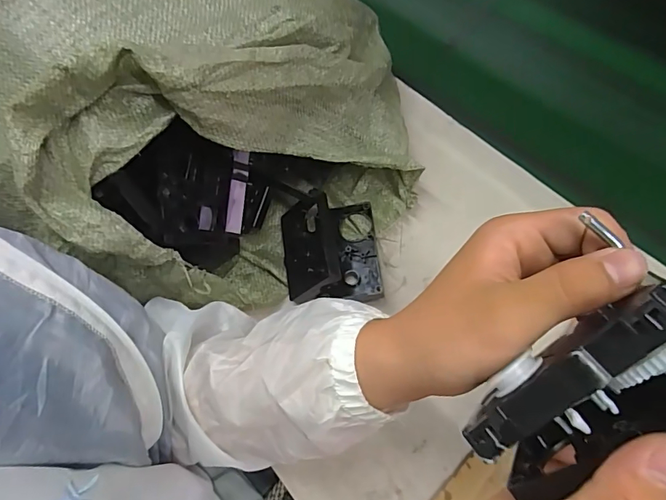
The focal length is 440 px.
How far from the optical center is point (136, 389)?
10.57 inches

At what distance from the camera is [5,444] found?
0.637 feet

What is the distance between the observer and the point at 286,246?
0.46 metres

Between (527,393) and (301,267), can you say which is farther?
(301,267)

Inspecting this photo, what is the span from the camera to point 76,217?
33.6 centimetres

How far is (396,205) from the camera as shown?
473 mm

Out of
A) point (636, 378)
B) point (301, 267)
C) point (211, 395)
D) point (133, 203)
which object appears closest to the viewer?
point (636, 378)

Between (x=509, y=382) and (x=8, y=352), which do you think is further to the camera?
(x=8, y=352)

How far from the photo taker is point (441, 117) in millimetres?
523

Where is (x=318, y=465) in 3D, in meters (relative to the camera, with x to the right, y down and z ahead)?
(-0.012, 0.184, 0.378)

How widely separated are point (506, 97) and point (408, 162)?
9.48 inches

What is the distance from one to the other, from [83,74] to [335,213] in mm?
254

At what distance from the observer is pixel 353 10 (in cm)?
46.8

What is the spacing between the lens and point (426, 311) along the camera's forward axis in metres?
0.22

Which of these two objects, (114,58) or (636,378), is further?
(114,58)

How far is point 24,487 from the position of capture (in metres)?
0.20

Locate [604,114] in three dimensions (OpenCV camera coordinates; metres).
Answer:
(0.334, -0.167, 0.546)

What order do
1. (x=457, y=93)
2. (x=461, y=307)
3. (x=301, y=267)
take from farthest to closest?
(x=457, y=93), (x=301, y=267), (x=461, y=307)

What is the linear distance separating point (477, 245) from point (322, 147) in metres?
0.24

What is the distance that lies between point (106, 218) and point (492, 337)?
0.29 metres

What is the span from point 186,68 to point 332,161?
161 millimetres

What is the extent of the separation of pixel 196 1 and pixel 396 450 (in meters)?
0.43

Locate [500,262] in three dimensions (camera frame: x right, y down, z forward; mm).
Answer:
(79, 6, 210)
